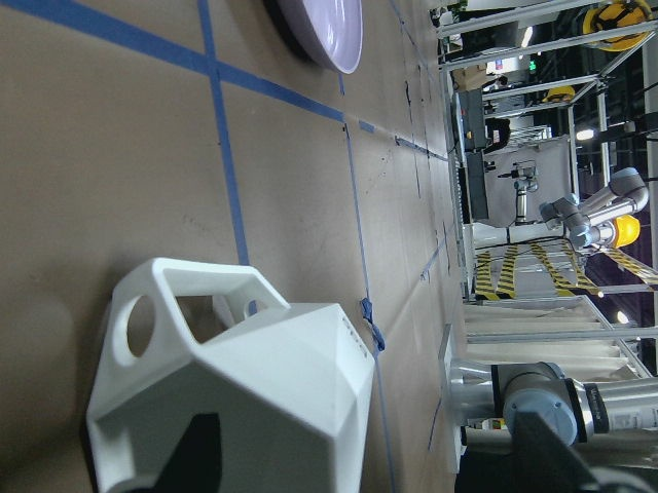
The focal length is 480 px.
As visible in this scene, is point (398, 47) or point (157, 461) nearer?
point (157, 461)

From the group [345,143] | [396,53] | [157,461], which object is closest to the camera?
[157,461]

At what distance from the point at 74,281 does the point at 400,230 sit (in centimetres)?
57.8

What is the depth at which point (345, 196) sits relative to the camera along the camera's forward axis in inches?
17.23

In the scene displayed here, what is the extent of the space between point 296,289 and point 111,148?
16.6 cm

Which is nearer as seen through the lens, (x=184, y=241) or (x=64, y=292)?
(x=64, y=292)

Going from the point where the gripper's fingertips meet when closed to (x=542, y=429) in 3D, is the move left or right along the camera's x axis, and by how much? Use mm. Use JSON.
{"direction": "right", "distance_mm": 46}

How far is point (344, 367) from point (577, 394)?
83.5 cm

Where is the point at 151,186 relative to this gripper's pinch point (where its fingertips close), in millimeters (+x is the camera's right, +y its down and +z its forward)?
(-82, -81, 22)

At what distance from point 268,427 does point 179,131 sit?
0.13 m

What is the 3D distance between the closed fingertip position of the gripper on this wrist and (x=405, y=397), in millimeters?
482

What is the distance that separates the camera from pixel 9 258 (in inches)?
4.96

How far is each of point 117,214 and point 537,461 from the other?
0.496 feet

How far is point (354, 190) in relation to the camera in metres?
0.47

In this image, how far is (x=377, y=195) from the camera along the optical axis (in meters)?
0.57

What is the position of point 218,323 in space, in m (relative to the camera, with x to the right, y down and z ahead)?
(-0.052, 0.035, 0.217)

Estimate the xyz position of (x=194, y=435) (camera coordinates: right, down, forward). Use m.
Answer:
(-0.038, 0.052, 0.129)

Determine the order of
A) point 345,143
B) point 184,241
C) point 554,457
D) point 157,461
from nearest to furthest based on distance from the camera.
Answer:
point 554,457, point 157,461, point 184,241, point 345,143

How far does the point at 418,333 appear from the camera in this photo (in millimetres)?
764

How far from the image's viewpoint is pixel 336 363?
0.537 feet

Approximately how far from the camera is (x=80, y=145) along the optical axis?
0.15 meters

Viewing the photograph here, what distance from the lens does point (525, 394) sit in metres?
0.88

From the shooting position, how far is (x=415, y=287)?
0.79m

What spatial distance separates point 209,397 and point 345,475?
4.4 centimetres

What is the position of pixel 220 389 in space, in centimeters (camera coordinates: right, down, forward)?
(-3.0, 3.9, 12.8)

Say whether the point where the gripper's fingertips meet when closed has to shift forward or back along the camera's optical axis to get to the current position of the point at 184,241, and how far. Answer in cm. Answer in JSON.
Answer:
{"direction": "forward", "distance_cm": 3.9}

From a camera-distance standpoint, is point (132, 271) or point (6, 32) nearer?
point (6, 32)
